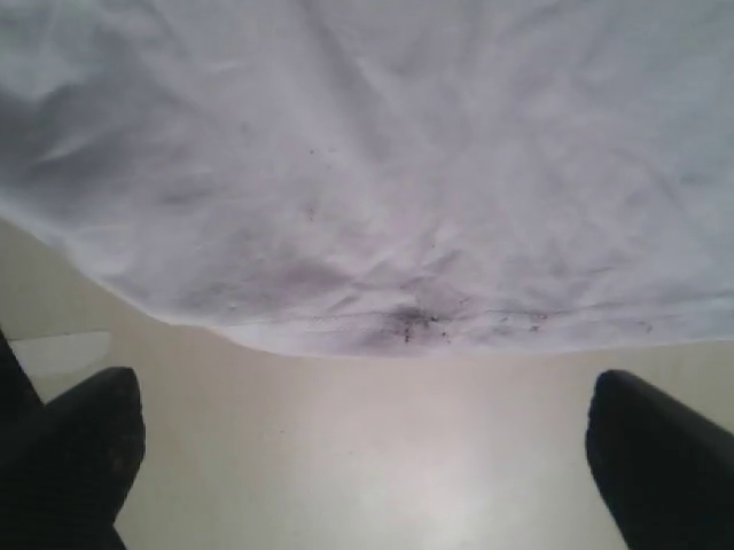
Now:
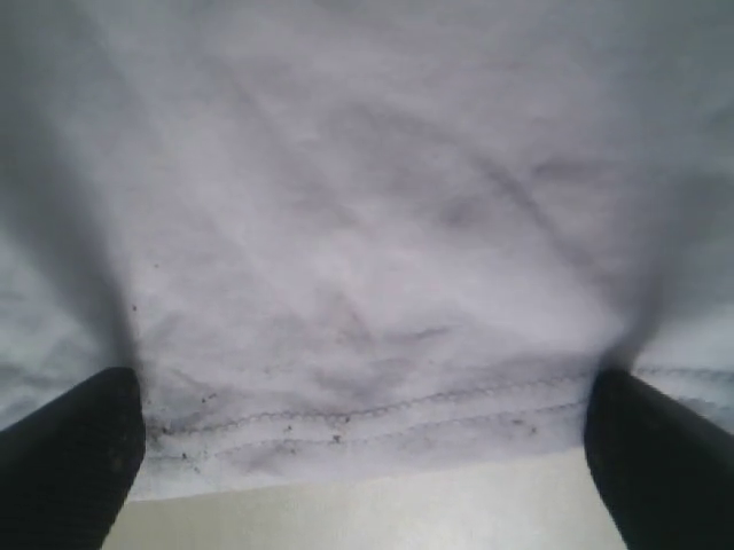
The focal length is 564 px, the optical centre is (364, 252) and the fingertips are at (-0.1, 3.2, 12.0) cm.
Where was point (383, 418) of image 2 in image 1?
[565, 317]
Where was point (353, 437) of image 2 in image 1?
[545, 327]
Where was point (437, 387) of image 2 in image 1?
[600, 301]
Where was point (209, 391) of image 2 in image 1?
[464, 297]
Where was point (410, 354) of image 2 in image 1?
[587, 281]
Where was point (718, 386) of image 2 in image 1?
out of view
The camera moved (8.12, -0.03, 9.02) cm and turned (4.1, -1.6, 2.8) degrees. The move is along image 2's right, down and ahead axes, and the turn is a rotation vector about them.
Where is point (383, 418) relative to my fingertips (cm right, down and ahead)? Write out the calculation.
Same point in image 1: (565, 317)
Lens distortion: small
With the camera's turn undone = (565, 317) rotated by (-4.1, 1.6, -2.8) degrees = (589, 349)
Parallax in x = 589 - 383 = 206 px
Pixels from centre = 589 - 364 = 225 px
Depth = (focal length × move right - pixels from centre × move ahead) / parallax = (564 × 8.12 - 225 × 9.02) / 206 = (4579.68 - 2029.5) / 206 = 2550.18 / 206 = 12.4 cm
Right of the camera = (x - centre x) × depth / focal length = (383 - 364) × 12.4 / 564 = 0.4 cm
Down from the camera = (y - centre y) × depth / focal length = (418 - 252) × 12.4 / 564 = 3.6 cm
Offset = (right, down, depth) - fingertips = (0.4, 3.6, 12.4) - (-0.1, 3.2, 12.0) = (0.5, 0.4, 0.4) cm
Between the fingers? yes
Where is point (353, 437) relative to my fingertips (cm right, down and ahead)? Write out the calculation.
Same point in image 1: (545, 327)
Lens distortion: small
With the camera's turn undone = (545, 327) rotated by (-4.1, 1.6, -2.8) degrees = (569, 360)
Parallax in x = 569 - 353 = 216 px
Pixels from centre = 569 - 364 = 205 px
Depth = (focal length × move right - pixels from centre × move ahead) / parallax = (564 × 8.12 - 205 × 9.02) / 216 = (4579.68 - 1849.1) / 216 = 2730.58 / 216 = 12.6 cm
Right of the camera = (x - centre x) × depth / focal length = (353 - 364) × 12.6 / 564 = -0.2 cm
Down from the camera = (y - centre y) × depth / focal length = (437 - 252) × 12.6 / 564 = 4.1 cm
Offset = (right, down, depth) - fingertips = (-0.2, 4.1, 12.6) - (-0.1, 3.2, 12.0) = (-0.1, 0.9, 0.6) cm
Between the fingers? maybe
